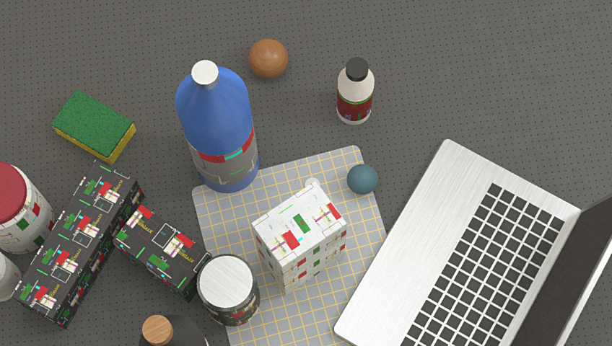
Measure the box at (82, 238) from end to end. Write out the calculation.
Physical span ≈ 21.2 cm
Edge pixels: (37, 314), (122, 173)
Span in pixels = sqrt((122 - 37)^2 + (314 - 173)^2) = 165 px
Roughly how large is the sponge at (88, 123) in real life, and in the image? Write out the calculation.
Physical span ≈ 10.2 cm
Edge pixels: (62, 108), (126, 145)
Span in pixels = sqrt((126 - 62)^2 + (145 - 108)^2) = 74 px
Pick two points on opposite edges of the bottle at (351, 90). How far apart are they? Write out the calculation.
Physical span ≈ 4.7 cm
Edge pixels: (337, 89), (372, 92)
Span in pixels = sqrt((372 - 337)^2 + (92 - 89)^2) = 35 px
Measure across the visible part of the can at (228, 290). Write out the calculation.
Physical span ≈ 7.1 cm
Edge pixels: (203, 303), (255, 277)
Span in pixels = sqrt((255 - 203)^2 + (303 - 277)^2) = 58 px
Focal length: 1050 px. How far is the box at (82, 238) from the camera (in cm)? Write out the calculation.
Depth = focal length * physical span / span in pixels = 1050 * 21.2 / 165 = 134.9 cm
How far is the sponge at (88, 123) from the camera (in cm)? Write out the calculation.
Depth = focal length * physical span / span in pixels = 1050 * 10.2 / 74 = 144.7 cm
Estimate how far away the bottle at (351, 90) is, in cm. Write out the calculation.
Depth = focal length * physical span / span in pixels = 1050 * 4.7 / 35 = 141.0 cm
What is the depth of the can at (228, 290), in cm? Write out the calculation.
Depth = focal length * physical span / span in pixels = 1050 * 7.1 / 58 = 128.5 cm
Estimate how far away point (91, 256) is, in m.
1.357
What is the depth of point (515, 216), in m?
1.426
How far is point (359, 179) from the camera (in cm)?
141.6
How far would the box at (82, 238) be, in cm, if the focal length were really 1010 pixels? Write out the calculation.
Depth = focal length * physical span / span in pixels = 1010 * 21.2 / 165 = 129.8 cm
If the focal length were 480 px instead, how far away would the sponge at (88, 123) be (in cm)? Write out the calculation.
Depth = focal length * physical span / span in pixels = 480 * 10.2 / 74 = 66.2 cm
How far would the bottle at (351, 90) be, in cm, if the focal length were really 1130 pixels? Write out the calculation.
Depth = focal length * physical span / span in pixels = 1130 * 4.7 / 35 = 151.7 cm
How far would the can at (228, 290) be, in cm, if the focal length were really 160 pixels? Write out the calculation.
Depth = focal length * physical span / span in pixels = 160 * 7.1 / 58 = 19.6 cm
